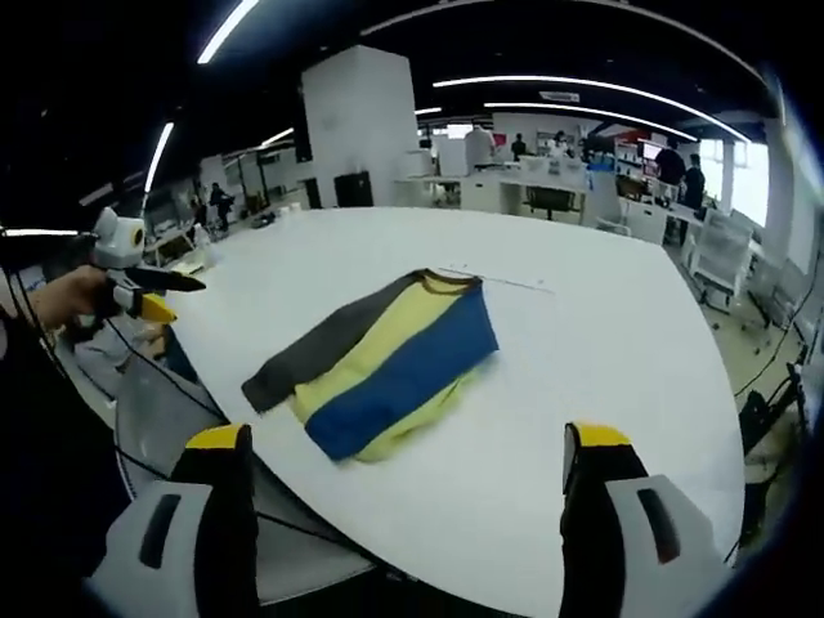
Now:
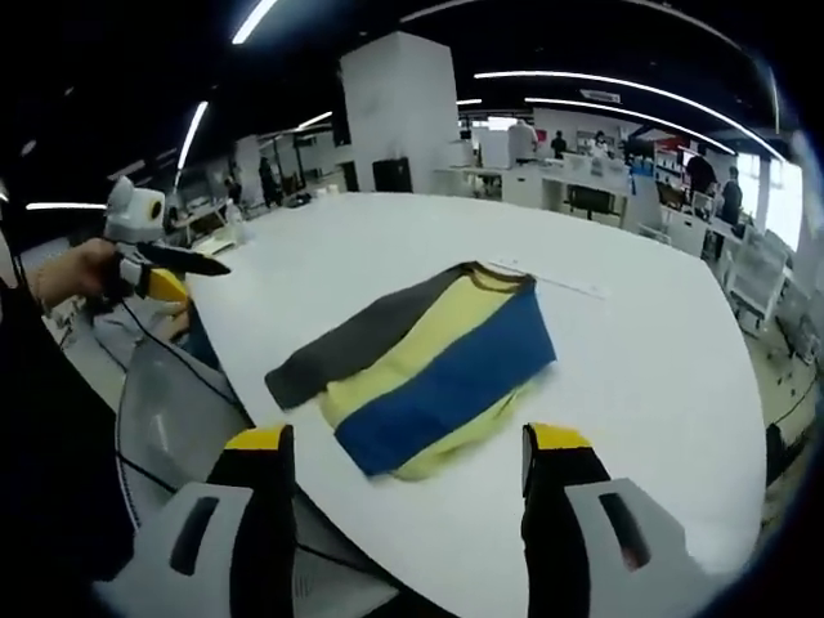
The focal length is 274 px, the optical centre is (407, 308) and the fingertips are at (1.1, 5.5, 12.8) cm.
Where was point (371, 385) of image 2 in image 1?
[333, 385]
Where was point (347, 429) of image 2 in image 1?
[315, 423]
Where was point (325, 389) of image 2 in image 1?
[293, 392]
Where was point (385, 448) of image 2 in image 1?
[348, 437]
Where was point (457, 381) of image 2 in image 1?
[408, 375]
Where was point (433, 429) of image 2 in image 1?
[387, 417]
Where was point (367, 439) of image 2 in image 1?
[332, 431]
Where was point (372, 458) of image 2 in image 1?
[337, 446]
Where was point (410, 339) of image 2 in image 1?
[365, 342]
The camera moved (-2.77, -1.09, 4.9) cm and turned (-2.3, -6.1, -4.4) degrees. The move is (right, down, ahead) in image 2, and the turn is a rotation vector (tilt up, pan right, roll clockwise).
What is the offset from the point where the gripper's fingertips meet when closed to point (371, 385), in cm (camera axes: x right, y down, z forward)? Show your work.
Same point in image 1: (333, 385)
Lens distortion: too large to triangulate
Depth by eye ≈ 34.2 cm
Right of the camera ≈ -4.7 cm
Down from the camera ≈ 9.9 cm
Offset = (right, down, depth) − fingertips = (-4.7, 9.9, 34.2) − (1.1, 5.5, 12.8) = (-5.8, 4.4, 21.4) cm
Between the fingers? no
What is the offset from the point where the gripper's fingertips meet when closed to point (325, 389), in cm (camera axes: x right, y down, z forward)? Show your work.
Same point in image 1: (293, 392)
Lens distortion: too large to triangulate
Depth by eye ≈ 35.0 cm
Right of the camera ≈ -11.3 cm
Down from the camera ≈ 11.0 cm
Offset = (right, down, depth) − fingertips = (-11.3, 11.0, 35.0) − (1.1, 5.5, 12.8) = (-12.4, 5.5, 22.2) cm
Between the fingers? no
